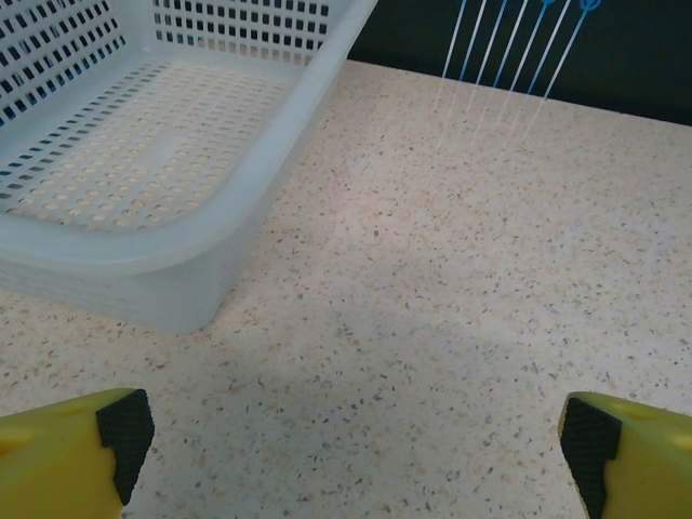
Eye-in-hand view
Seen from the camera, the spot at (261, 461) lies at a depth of 17.7 cm.
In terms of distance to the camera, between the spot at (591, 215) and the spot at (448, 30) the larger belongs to the spot at (448, 30).
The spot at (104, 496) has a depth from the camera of 7.9 cm.
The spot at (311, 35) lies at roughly 38.6 cm from the camera.
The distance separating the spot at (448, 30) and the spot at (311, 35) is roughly 14.1 cm.
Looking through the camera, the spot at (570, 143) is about 37.6 cm away.
